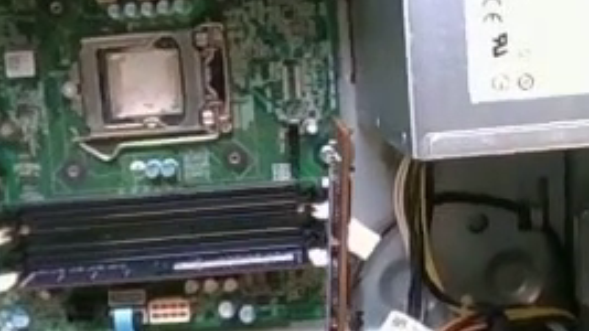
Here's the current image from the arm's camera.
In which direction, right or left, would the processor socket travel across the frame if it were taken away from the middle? left
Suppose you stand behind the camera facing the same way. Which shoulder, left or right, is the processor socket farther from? right
